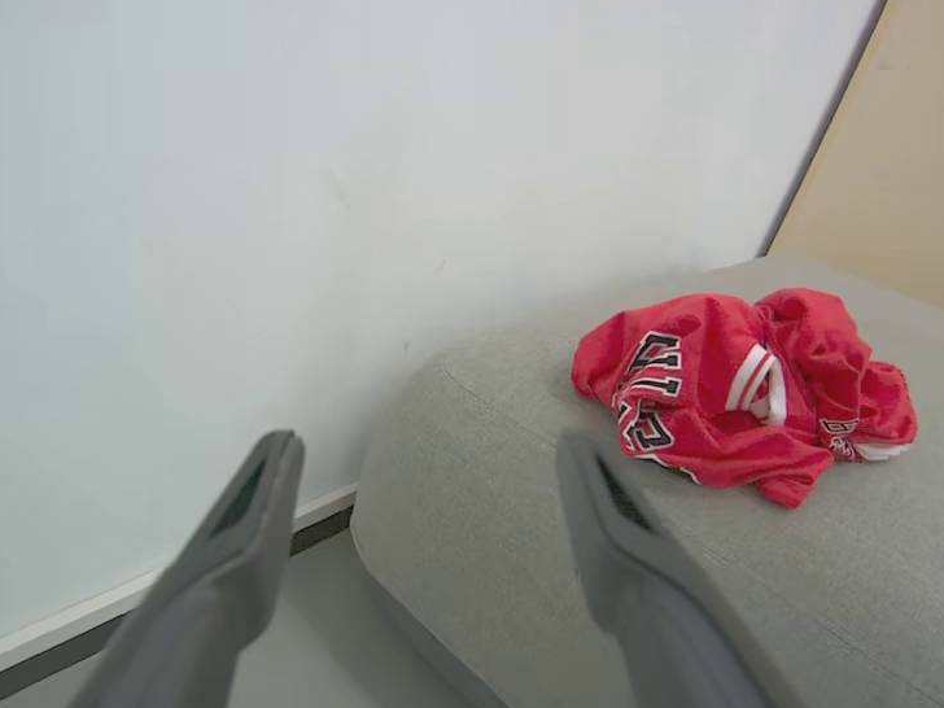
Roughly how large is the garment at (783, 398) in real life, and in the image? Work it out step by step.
Physical span ≈ 22.1 cm
Endpoints: (611, 409), (906, 391)
Span in pixels = √((906 - 611)² + (409 - 391)²) = 296 px
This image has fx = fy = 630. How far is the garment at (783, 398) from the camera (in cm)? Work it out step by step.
Distance from the camera = focal length · physical span / span in pixels = 630 · 22.1 / 296 = 47.0 cm
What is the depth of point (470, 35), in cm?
57.1
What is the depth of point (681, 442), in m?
0.44
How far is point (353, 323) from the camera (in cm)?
65.6
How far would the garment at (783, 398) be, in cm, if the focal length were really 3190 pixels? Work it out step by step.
Distance from the camera = focal length · physical span / span in pixels = 3190 · 22.1 / 296 = 238.2 cm
